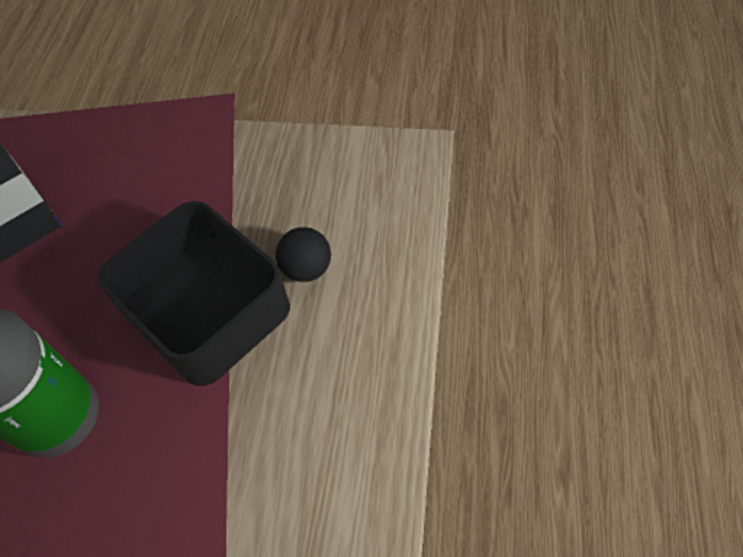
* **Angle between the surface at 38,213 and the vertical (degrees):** 0 degrees
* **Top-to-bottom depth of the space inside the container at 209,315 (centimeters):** 4.6 cm
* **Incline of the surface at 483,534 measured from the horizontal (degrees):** 0 degrees
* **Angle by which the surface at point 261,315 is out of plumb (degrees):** 0 degrees
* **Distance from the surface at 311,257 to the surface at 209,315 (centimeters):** 9.2 cm
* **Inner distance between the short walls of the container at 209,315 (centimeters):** 10.4 cm
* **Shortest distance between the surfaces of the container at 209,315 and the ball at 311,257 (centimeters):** 0.6 cm
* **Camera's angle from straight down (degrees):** 31 degrees
